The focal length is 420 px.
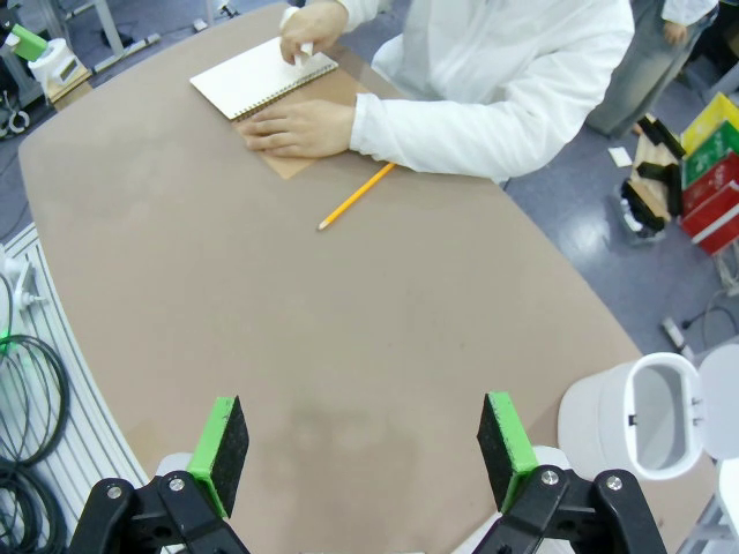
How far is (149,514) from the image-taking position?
0.078 metres

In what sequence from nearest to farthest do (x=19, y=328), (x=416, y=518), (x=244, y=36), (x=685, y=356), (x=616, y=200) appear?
(x=416, y=518), (x=19, y=328), (x=244, y=36), (x=685, y=356), (x=616, y=200)

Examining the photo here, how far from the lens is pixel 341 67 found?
638 mm

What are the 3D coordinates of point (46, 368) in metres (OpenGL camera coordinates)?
(-0.535, -0.131, -0.541)

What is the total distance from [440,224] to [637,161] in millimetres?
1985

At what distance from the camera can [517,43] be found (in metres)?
0.484

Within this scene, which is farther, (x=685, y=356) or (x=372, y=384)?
(x=685, y=356)

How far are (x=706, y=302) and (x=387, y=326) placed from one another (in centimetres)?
202.4

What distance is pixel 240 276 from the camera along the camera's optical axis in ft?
1.612

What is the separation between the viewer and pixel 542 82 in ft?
1.606

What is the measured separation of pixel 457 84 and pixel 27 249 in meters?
0.837

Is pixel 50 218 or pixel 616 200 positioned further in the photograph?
pixel 616 200

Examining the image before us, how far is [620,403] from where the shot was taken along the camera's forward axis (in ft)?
1.146

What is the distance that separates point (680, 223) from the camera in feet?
5.762

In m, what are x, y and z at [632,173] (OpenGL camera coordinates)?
(1.361, 0.602, -1.822)

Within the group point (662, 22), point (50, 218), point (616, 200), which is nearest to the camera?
point (50, 218)

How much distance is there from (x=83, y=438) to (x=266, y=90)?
61.8 cm

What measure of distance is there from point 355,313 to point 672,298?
182.4 centimetres

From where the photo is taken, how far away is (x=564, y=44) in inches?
18.29

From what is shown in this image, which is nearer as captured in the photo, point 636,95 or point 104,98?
point 104,98

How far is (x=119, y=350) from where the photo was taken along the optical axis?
0.442 m

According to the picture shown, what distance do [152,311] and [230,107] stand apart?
0.329 meters

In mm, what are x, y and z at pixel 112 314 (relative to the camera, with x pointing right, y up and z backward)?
(-320, -31, -456)
